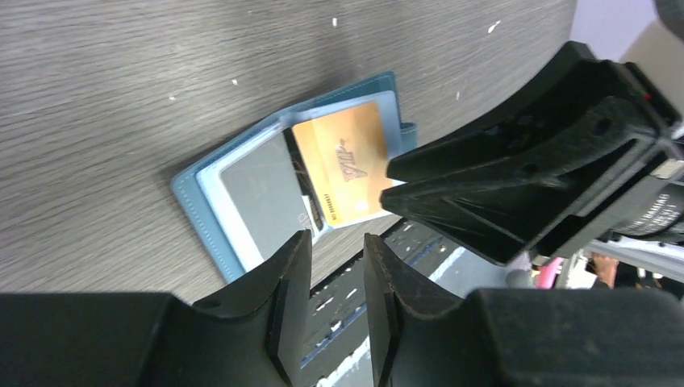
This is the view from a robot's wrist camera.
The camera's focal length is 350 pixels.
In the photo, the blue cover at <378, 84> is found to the right of the gripper.
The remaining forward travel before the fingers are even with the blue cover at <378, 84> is 107 millimeters.
